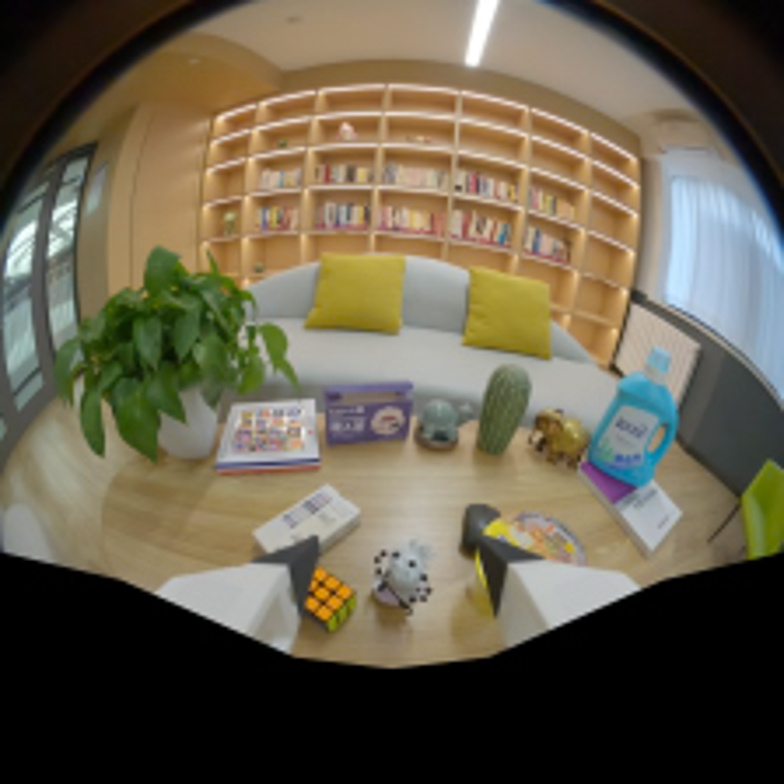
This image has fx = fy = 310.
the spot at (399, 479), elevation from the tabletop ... 0.0cm
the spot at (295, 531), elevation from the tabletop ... 2.8cm
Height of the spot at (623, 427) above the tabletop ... 12.8cm
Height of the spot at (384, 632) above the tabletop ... 0.0cm
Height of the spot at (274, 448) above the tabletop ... 2.6cm
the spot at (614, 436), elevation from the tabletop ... 10.1cm
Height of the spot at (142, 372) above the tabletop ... 22.2cm
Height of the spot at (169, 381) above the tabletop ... 21.4cm
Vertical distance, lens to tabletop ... 38.0cm
